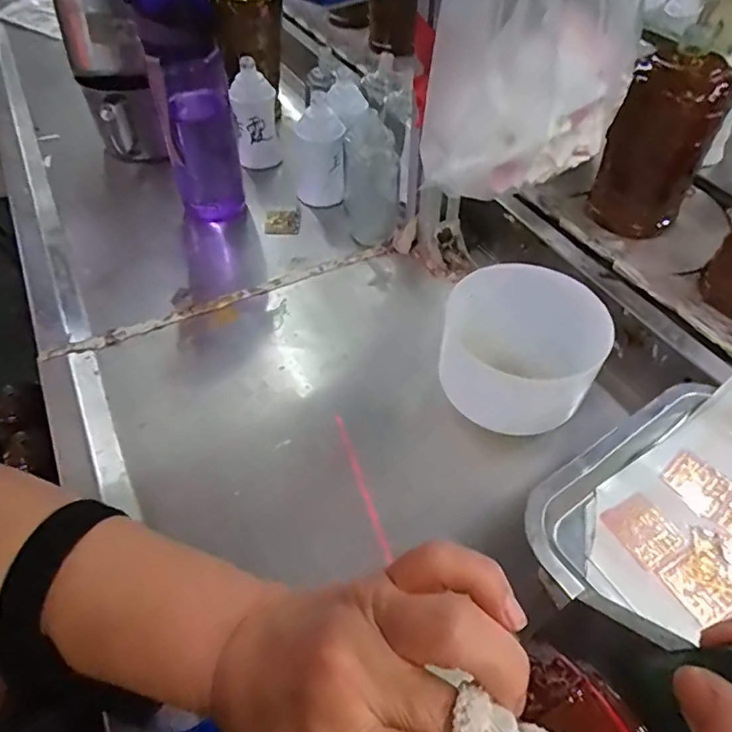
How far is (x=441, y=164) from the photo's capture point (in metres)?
0.329

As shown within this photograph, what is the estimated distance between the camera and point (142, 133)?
60.2 centimetres

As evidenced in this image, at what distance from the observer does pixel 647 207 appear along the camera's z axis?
50.8cm

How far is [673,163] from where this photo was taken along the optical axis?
47.3cm

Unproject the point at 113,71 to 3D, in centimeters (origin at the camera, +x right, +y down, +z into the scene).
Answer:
(-27.9, -32.7, 57.3)

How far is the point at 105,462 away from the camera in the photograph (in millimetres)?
395

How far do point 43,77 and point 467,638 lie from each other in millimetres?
897

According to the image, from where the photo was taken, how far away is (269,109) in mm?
613

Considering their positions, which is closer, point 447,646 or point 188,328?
point 447,646

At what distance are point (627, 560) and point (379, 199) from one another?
414 millimetres

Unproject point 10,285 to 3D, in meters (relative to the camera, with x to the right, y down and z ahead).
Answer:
(-0.918, -0.209, 1.358)

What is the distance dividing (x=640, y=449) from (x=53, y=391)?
1.511ft

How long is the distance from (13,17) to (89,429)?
33.97 inches

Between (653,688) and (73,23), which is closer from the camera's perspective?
(653,688)

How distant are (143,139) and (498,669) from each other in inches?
25.51

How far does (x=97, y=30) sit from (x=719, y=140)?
0.674m

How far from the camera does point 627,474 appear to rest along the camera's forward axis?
1.134 ft

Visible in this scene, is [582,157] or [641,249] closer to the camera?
[582,157]

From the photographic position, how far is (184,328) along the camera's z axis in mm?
486

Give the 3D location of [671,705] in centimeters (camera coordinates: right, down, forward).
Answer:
(11.2, 12.3, 19.4)

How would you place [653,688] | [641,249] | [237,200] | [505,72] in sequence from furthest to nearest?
[237,200] > [641,249] > [505,72] > [653,688]

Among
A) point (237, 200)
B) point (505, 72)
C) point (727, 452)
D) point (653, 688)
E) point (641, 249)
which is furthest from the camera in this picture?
point (237, 200)

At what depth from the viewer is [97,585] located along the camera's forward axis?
9.14 inches
